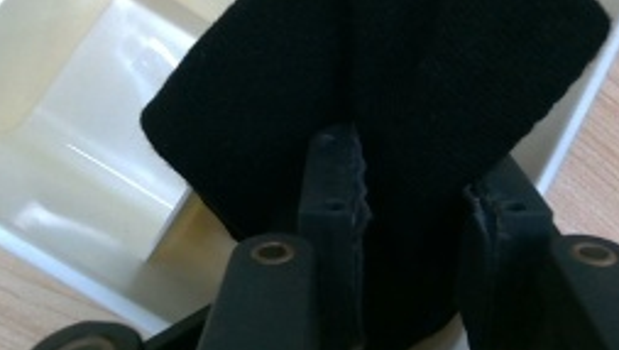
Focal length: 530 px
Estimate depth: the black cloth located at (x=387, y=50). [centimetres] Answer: It's roughly 9.1 cm from the lens.
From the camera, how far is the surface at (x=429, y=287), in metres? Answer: Close to 0.091 m.
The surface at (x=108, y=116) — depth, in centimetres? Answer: The surface at (x=108, y=116) sits about 16.5 cm away.
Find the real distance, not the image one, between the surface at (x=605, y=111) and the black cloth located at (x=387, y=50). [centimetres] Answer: They're about 13.4 cm apart.
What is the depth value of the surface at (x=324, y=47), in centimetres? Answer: 9.5 cm from the camera.
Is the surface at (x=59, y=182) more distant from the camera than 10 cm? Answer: yes
